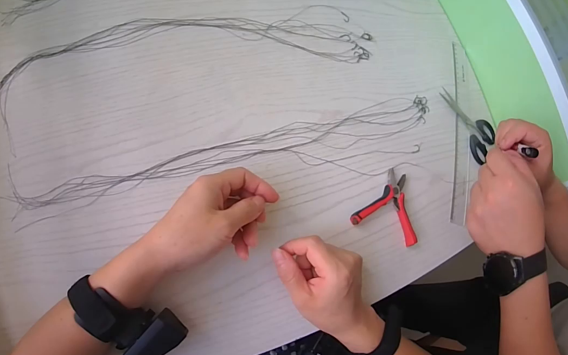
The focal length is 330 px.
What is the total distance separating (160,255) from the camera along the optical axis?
22.8cm

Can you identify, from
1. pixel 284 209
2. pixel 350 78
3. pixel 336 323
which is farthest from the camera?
pixel 350 78

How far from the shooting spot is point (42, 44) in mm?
267

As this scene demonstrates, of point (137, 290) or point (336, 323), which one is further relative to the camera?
point (336, 323)

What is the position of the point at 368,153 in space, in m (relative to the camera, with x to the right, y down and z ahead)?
(0.099, -0.027, 0.382)

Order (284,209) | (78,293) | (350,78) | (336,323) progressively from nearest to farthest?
(78,293), (336,323), (284,209), (350,78)

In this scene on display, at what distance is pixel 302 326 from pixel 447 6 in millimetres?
571

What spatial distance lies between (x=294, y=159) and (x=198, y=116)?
0.351 ft

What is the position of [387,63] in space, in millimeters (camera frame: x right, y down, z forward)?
(143, -153, 421)

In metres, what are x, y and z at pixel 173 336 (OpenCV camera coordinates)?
(-0.086, 0.131, 0.237)

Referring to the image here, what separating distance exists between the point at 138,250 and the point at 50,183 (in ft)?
0.398

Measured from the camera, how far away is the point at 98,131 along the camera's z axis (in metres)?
0.279

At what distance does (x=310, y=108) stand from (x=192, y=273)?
0.213 m

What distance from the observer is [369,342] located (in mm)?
293

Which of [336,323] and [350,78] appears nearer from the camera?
[336,323]

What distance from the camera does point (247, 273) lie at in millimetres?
311

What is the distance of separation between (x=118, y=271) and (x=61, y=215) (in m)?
0.098

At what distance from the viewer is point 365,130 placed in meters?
0.385

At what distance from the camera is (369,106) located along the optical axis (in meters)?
0.394

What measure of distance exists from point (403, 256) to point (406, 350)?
11.3 cm

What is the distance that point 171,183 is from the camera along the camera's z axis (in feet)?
0.976

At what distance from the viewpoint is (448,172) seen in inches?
16.69
